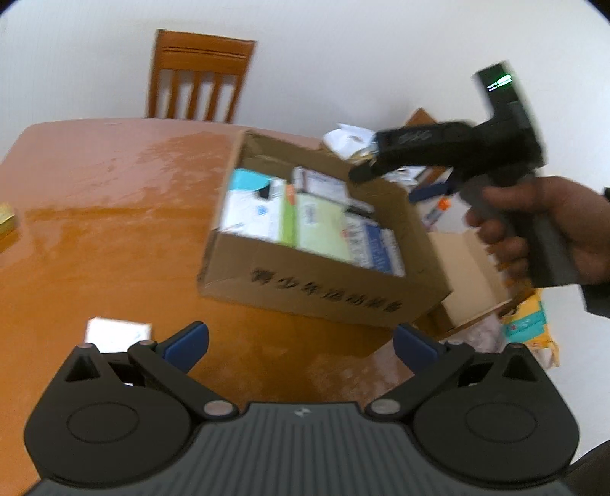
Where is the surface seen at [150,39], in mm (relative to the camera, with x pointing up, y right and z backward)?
(743, -517, -648)

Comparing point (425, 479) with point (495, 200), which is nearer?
point (425, 479)

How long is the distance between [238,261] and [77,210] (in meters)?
0.247

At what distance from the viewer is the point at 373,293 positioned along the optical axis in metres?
0.302

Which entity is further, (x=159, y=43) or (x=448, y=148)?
(x=159, y=43)

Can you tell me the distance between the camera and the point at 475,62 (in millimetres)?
906

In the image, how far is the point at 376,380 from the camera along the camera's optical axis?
12.33 inches

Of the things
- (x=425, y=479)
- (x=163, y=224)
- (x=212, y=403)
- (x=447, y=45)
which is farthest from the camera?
(x=447, y=45)

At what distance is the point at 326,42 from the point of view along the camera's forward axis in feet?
2.970

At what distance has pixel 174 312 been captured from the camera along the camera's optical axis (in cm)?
27.2

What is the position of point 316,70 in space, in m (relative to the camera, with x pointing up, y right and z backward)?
(0.780, 0.058, -1.001)

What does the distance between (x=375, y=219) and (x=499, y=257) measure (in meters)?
0.278

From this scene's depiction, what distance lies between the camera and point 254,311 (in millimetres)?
312

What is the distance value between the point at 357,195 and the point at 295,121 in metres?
0.903

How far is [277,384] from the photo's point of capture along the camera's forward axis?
26.8 cm

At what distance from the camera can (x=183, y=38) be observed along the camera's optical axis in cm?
67.4

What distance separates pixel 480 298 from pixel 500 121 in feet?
1.556

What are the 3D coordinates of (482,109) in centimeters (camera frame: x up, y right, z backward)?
(65.4, 79.5, -94.5)

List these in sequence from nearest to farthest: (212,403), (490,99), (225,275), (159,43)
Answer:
1. (212,403)
2. (490,99)
3. (225,275)
4. (159,43)

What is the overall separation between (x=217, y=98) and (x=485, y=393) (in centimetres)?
115.2

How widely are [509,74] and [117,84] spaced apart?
1124 mm

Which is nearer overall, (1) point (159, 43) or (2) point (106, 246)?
(2) point (106, 246)

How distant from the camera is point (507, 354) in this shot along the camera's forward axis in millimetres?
73
